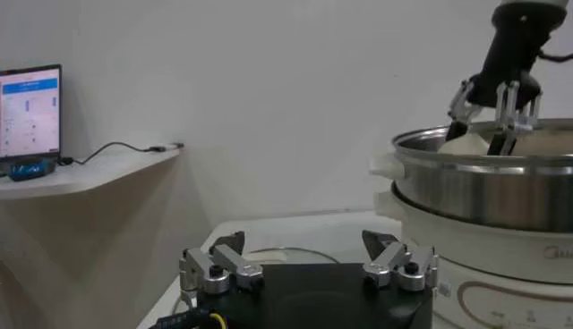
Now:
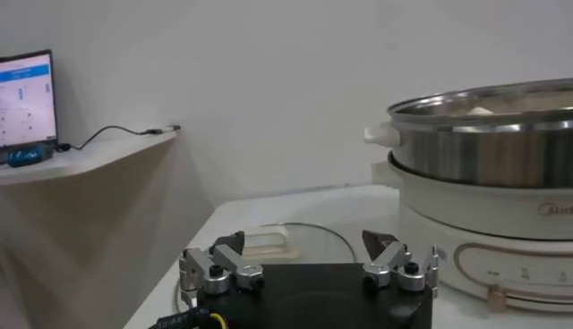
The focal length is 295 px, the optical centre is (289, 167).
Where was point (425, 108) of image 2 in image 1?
[429, 140]
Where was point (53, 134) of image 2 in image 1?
[56, 147]
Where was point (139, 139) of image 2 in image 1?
[142, 156]
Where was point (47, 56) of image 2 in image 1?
[56, 71]
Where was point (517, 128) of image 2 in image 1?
[522, 171]
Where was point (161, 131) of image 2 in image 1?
[164, 149]
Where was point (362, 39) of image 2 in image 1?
[366, 68]
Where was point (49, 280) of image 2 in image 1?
[39, 294]
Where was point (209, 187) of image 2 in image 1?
[208, 205]
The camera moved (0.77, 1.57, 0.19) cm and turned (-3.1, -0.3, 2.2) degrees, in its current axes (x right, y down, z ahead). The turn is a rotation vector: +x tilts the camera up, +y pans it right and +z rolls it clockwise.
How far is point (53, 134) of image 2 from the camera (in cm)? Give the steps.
Same point in image 1: (56, 147)
Lens distortion: small
Without the rotation = (56, 147) rotated by (3.1, 0.3, -2.2) degrees = (57, 140)
Shift in y = 140 − 134 = 6 px, too small to triangulate
Depth by eye ≈ 73.0 cm
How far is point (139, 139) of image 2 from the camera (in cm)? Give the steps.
Same point in image 1: (142, 156)
Lens distortion: small
Without the rotation = (142, 156) rotated by (3.1, 0.3, -2.2) degrees = (143, 146)
Shift in y = 146 − 139 = 7 px, too small to triangulate
Depth by eye ≈ 66.3 cm
